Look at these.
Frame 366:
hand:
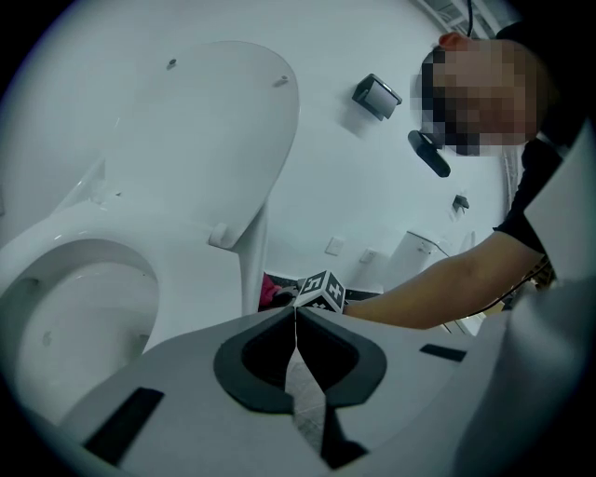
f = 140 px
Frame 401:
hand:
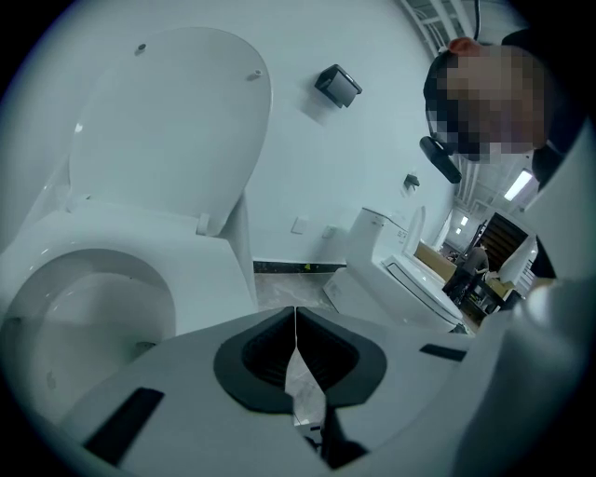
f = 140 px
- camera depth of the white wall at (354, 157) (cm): 71.3
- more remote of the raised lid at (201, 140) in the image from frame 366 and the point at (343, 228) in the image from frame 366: point at (343, 228) in the image from frame 366
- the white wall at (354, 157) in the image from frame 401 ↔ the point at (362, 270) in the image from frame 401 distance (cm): 63.9
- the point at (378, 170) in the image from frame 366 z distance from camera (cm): 57.4
